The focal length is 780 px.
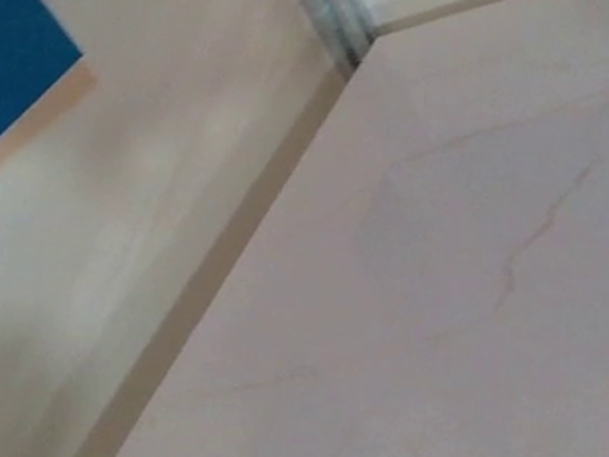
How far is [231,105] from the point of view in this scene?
565mm

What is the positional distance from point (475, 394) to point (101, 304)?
0.245 meters

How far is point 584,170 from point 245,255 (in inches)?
8.02

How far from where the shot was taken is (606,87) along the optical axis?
41.0cm

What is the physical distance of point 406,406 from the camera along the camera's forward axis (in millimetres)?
303

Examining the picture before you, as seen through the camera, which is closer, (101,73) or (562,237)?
(562,237)

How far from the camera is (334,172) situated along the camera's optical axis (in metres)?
0.493

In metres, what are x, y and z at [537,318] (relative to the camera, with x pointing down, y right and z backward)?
(0.036, 0.094, -0.304)

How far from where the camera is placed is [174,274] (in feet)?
1.640

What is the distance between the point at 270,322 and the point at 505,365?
0.471 feet

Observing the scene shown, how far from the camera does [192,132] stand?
1.738 ft

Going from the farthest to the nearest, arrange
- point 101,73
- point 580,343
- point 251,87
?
point 251,87
point 101,73
point 580,343

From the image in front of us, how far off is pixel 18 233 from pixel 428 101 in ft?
0.842

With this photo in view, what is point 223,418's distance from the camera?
1.180 feet

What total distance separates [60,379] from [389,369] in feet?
0.641

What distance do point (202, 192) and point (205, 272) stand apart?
54mm

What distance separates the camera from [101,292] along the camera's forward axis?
0.454 metres

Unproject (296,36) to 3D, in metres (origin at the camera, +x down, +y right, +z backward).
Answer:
(-0.150, -0.005, -0.634)

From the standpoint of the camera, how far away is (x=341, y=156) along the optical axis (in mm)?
505

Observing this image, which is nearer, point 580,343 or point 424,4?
point 580,343

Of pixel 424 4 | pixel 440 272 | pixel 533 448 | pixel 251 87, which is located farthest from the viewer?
pixel 424 4

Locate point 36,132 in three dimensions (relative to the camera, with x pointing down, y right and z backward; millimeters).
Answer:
(-50, -142, -437)

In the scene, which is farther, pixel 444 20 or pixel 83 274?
pixel 444 20
